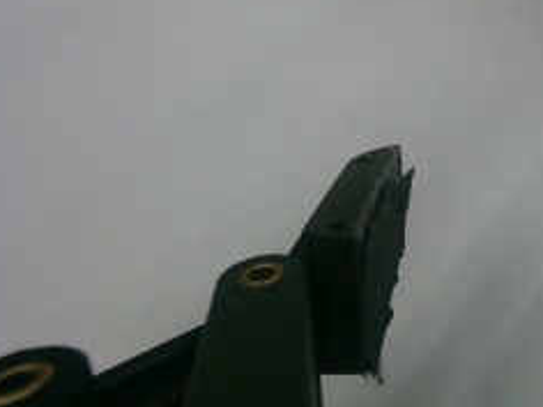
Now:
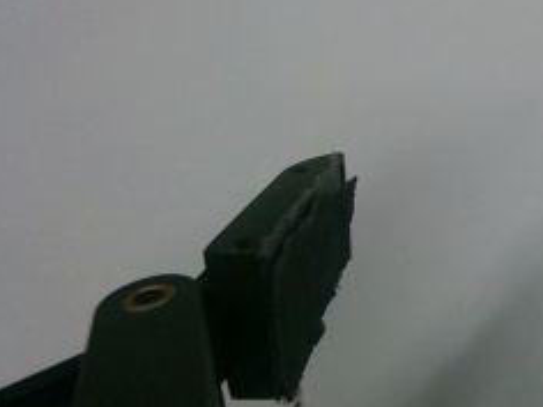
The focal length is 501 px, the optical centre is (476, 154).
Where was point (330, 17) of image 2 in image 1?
[253, 52]
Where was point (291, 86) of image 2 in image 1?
[215, 128]
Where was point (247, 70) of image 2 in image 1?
[168, 115]
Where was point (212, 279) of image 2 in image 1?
on the gripper
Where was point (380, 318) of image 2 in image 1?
hidden
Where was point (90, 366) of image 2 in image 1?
on the gripper
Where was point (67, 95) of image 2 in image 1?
out of view
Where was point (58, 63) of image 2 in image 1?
out of view
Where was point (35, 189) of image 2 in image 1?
out of view
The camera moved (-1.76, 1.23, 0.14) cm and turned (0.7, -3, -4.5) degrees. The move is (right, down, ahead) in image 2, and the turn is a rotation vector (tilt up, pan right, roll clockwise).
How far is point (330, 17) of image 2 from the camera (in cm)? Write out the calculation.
In image 1: (253, 52)
Lens distortion: small
Corrected for the turn = (253, 52) rotated by (-0.7, 3, 4.5) degrees = (292, 45)
Disparity in x = 292 - 330 = -38 px
Pixels from centre = 292 - 476 = -184 px
Depth = (focal length · move right - pixels from centre · move ahead) / disparity = (501 · (-1.76) - (-184) · 0.14) / (-38) = (-881.76 - (-25.76)) / (-38) = -856 / (-38) = 22.5 cm
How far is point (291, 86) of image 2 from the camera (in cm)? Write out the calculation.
In image 1: (215, 128)
Lens distortion: small
Corrected for the turn = (215, 128) rotated by (-0.7, 3, 4.5) degrees = (250, 116)
Disparity in x = 250 - 291 = -41 px
Pixels from centre = 250 - 476 = -226 px
Depth = (focal length · move right - pixels from centre · move ahead) / disparity = (501 · (-1.76) - (-226) · 0.14) / (-41) = (-881.76 - (-31.64)) / (-41) = -850.12 / (-41) = 20.7 cm
